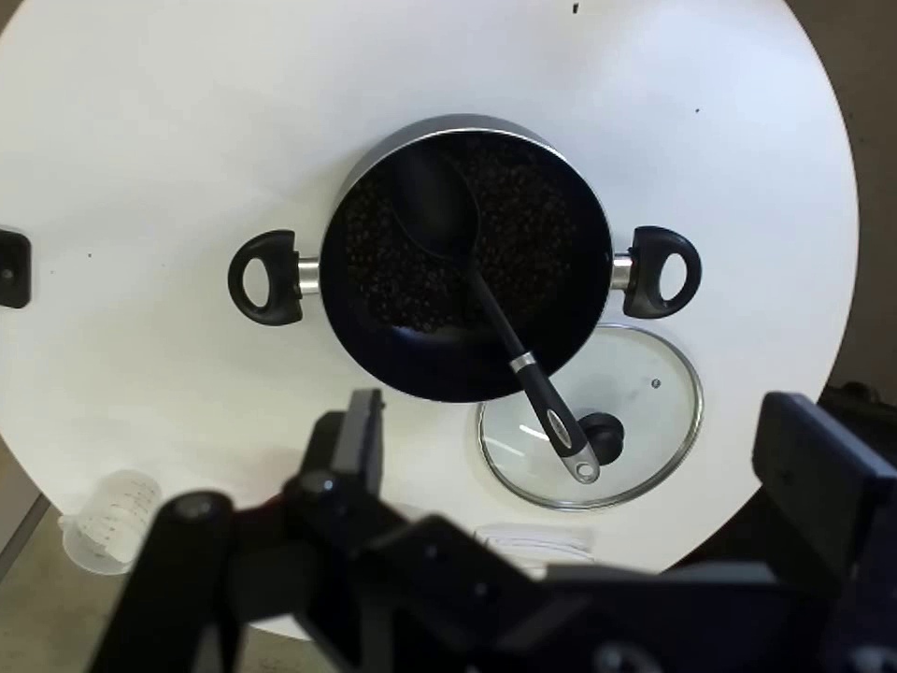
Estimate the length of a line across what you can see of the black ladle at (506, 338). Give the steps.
True size ≈ 33.9 cm
Endpoints: (401, 148), (587, 483)
Size in the image = sqrt((587 - 401)^2 + (483 - 148)^2) = 383 px
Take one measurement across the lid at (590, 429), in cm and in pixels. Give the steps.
True size ≈ 24.3 cm
Endpoints: (506, 486), (689, 364)
Size in the image = sqrt((689 - 506)^2 + (486 - 364)^2) = 220 px
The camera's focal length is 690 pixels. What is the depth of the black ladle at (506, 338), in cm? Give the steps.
Distance from the camera = focal length * true size / size in the image = 690 * 33.9 / 383 = 61.1 cm
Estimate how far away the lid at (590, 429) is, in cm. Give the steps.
Distance from the camera = focal length * true size / size in the image = 690 * 24.3 / 220 = 76.2 cm
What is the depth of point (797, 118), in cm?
61.7
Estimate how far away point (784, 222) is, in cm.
66.1
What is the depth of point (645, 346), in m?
0.71
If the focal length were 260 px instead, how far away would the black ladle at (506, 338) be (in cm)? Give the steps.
Distance from the camera = focal length * true size / size in the image = 260 * 33.9 / 383 = 23.0 cm
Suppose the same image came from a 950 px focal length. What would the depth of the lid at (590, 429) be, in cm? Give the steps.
Distance from the camera = focal length * true size / size in the image = 950 * 24.3 / 220 = 104.9 cm
